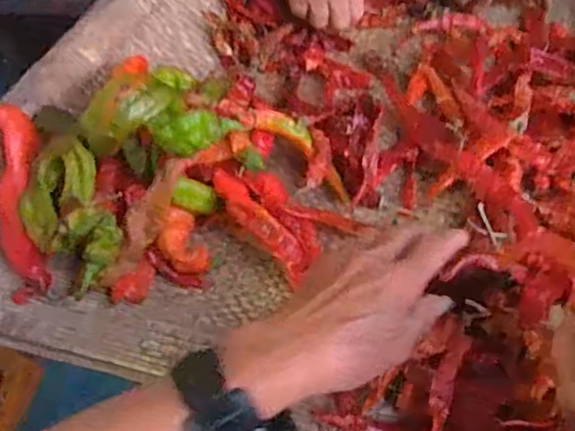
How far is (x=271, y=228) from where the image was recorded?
0.482 meters

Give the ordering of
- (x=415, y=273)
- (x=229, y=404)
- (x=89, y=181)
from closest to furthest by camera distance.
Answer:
(x=229, y=404), (x=415, y=273), (x=89, y=181)

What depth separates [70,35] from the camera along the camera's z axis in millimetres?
570

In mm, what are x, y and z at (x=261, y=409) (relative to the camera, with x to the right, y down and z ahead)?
(-13, 101, 325)

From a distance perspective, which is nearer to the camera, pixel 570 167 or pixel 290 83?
pixel 570 167

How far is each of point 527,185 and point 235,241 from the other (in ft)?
0.839

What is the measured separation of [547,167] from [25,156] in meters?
0.425

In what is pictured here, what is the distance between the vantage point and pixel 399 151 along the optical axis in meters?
0.537

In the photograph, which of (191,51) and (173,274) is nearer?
(173,274)

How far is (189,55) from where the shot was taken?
64.8cm

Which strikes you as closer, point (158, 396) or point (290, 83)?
point (158, 396)

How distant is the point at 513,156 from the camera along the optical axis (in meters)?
0.492

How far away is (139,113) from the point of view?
17.85 inches

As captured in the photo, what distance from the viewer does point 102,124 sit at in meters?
0.453

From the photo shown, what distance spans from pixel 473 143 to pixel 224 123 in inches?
8.06

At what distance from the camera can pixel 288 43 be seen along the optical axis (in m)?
0.648

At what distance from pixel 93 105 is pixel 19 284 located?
149 mm

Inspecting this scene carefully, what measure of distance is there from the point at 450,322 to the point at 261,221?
0.166m

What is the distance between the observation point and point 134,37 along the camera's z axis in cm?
61.6

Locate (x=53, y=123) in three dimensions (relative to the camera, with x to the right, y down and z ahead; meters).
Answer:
(-0.201, -0.080, 0.548)

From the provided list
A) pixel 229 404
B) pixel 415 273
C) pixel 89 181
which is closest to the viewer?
pixel 229 404

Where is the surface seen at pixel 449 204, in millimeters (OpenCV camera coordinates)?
(139, -9, 517)

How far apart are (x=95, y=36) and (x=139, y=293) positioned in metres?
0.255
